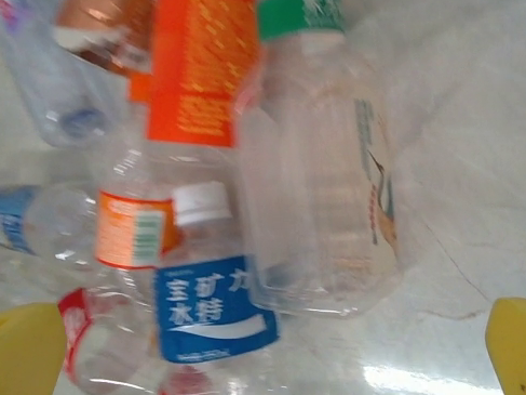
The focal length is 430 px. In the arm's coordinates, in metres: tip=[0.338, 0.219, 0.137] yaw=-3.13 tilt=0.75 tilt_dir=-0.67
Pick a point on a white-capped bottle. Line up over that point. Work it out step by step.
White-capped bottle: at (311, 123)
Spot straight below the gripper: (432, 235)
Gap right in the picture ≈ -0.034 m
Gap up in the picture ≈ 0.049 m
Picture right, in the arm's axes = (cos(yaw), sin(yaw)) = (cos(-3.13), sin(-3.13)) = (-1.000, -0.012)
Picture up, in the arm's axes = (-sin(yaw), cos(yaw)) = (0.012, -1.000)
Move = gap right * picture right + gap up * picture up = -0.034 * (-1.000, -0.012) + 0.049 * (0.012, -1.000) = (0.035, -0.049) m
Target = tip + move = (0.338, 0.219) + (0.035, -0.049) = (0.373, 0.170) m
Distance to move = sqrt(0.035^2 + (-0.049)^2) = 0.060 m
Lined up to begin with (within 0.02 m)? 0.060 >= 0.02, so no
